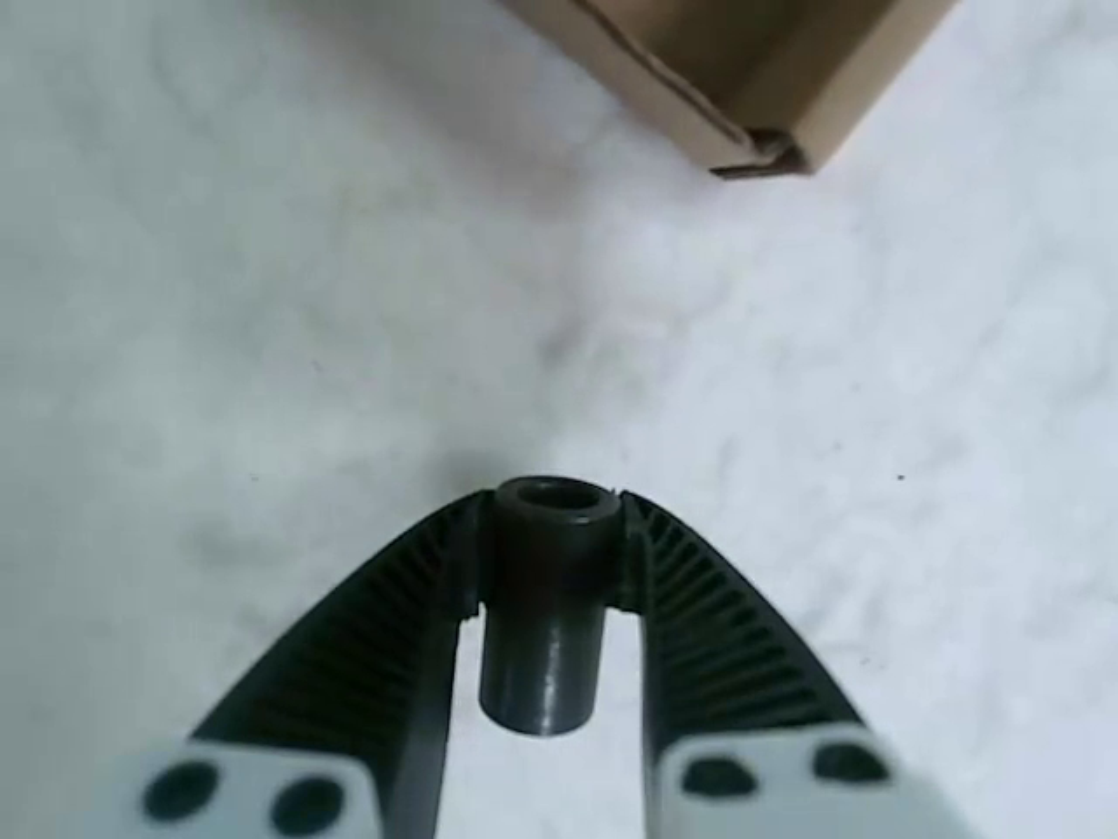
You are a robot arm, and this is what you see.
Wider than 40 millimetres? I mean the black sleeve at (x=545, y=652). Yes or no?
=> No.
